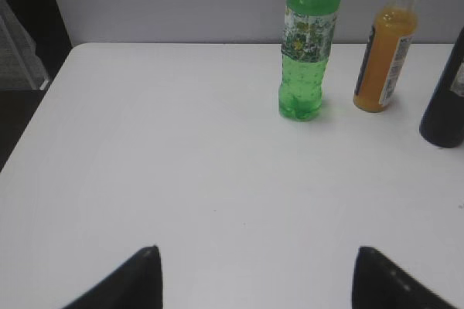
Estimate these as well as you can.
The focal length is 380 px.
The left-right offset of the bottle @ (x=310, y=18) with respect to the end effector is 65 millimetres right.
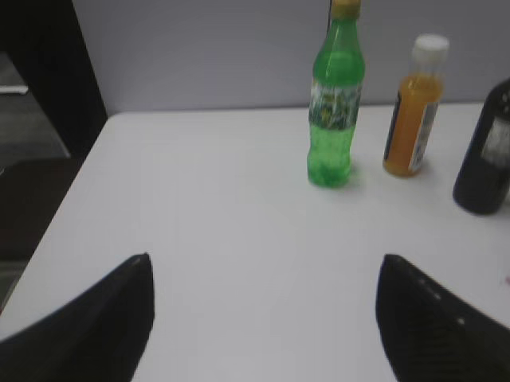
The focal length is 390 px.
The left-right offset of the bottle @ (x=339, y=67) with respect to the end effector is 89 millimetres right.
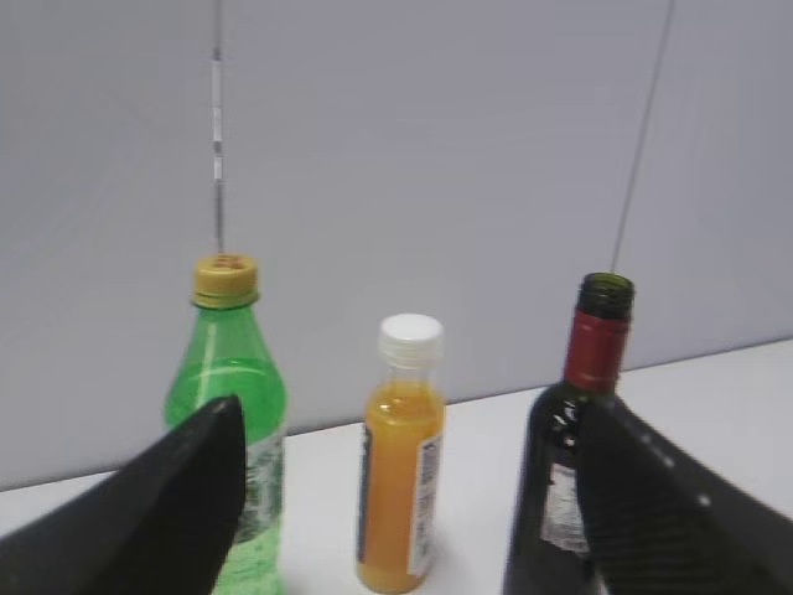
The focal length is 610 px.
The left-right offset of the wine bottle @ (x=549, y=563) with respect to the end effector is 81 millimetres right.
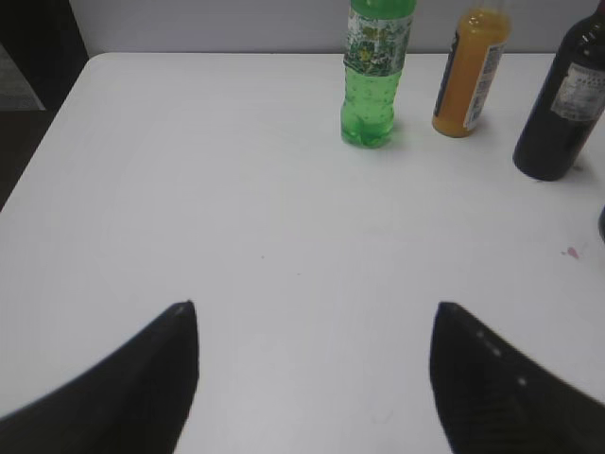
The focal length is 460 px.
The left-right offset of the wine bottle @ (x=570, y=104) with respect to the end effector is 237 millimetres right.
